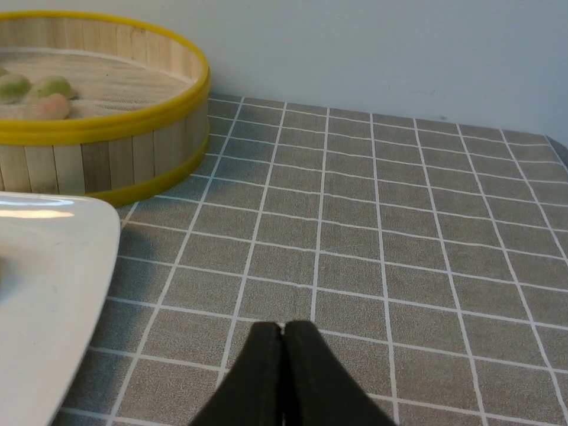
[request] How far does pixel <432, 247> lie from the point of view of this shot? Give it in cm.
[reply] 39.5
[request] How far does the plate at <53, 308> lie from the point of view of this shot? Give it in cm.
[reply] 30.1
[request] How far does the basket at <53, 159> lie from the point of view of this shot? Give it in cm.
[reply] 35.8
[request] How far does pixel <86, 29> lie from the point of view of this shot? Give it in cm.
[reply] 52.7
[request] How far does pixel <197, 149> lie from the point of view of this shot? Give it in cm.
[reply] 44.9
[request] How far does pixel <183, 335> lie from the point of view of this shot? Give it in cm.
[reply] 30.2
